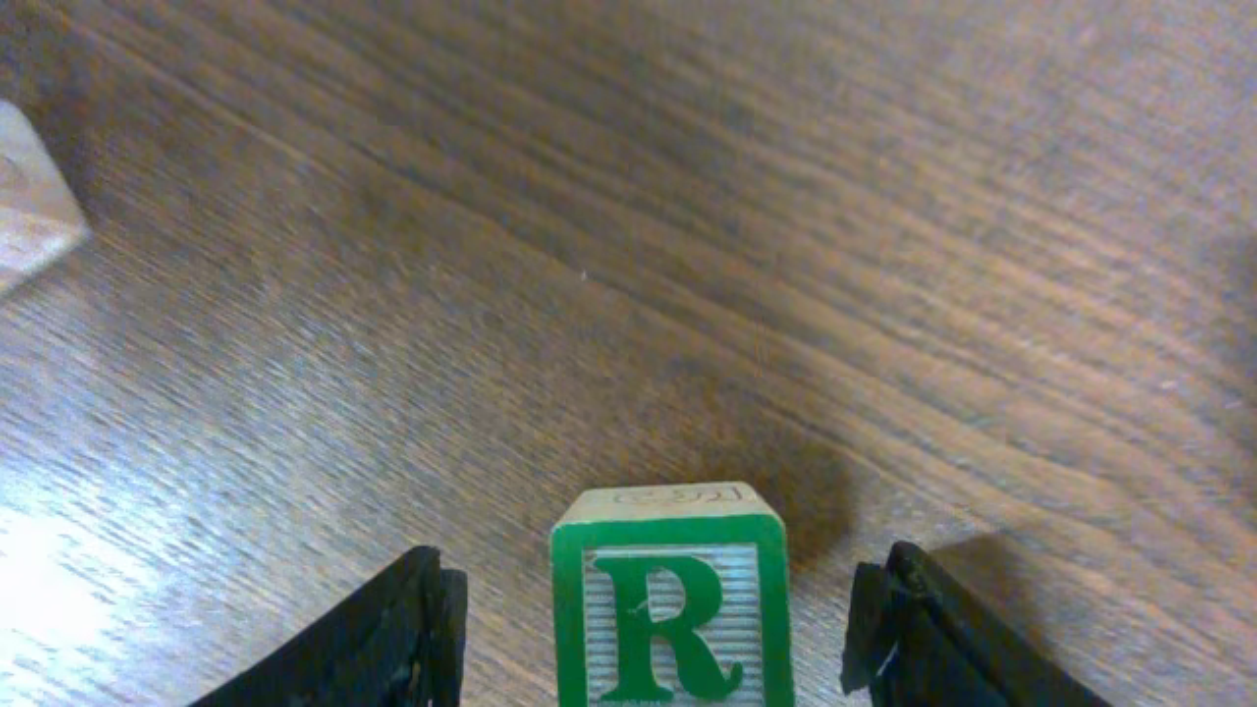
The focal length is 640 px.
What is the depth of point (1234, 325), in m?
0.109
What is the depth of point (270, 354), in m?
0.118
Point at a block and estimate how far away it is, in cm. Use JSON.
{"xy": [670, 560], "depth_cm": 8.2}
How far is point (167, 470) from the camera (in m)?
0.117
